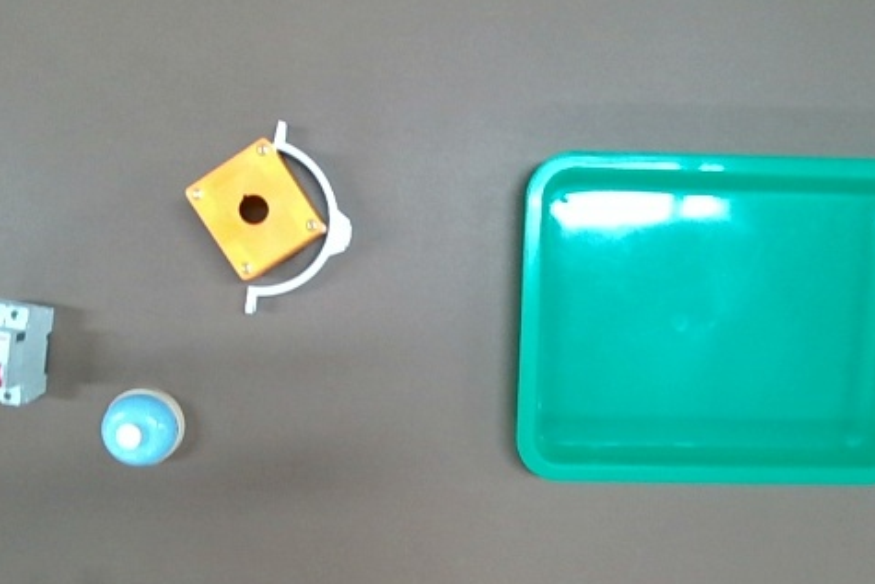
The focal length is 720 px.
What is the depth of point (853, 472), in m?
0.591
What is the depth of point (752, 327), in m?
0.597
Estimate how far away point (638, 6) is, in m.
0.557
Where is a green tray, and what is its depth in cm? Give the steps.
Pixel: (728, 308)
Endpoints: (727, 481), (733, 156)
Apparent size = √((733 - 727)² + (481 - 156)²) = 325 px
True size ≈ 26.2 cm
Depth = focal length · true size / apparent size = 720 · 26.2 / 325 = 58.0 cm
